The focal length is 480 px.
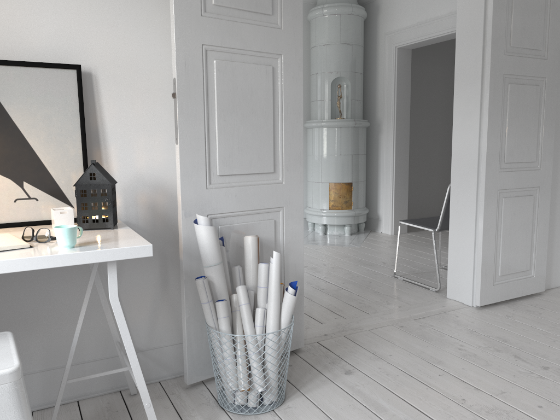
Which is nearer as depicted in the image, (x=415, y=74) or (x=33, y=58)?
(x=33, y=58)

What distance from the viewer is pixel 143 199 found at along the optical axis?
211 cm

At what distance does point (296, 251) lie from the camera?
2.43 metres

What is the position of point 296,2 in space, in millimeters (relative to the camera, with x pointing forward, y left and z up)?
(2284, -76, 969)

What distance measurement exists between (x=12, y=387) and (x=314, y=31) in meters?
5.11

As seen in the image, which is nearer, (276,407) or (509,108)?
(276,407)

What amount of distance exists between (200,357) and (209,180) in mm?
788

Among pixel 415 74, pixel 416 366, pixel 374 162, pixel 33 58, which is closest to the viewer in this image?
pixel 33 58

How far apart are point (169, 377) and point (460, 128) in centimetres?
233

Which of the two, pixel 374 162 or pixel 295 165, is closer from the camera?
pixel 295 165

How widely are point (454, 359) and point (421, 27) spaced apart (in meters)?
3.78

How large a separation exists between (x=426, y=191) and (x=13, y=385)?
6447mm

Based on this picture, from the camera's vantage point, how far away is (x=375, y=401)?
2035 millimetres

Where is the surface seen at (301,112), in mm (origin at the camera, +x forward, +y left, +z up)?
(2366, -103, 465)

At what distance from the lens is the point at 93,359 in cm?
209

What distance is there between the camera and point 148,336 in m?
2.19

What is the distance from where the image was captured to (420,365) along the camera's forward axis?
236cm

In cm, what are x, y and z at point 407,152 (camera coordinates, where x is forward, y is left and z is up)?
(567, -149, 65)

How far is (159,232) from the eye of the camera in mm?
2164

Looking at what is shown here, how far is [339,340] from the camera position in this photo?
2662 mm

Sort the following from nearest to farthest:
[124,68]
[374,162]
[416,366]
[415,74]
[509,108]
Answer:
[124,68] → [416,366] → [509,108] → [374,162] → [415,74]

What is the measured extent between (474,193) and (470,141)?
1.10 ft

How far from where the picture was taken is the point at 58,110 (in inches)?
73.6
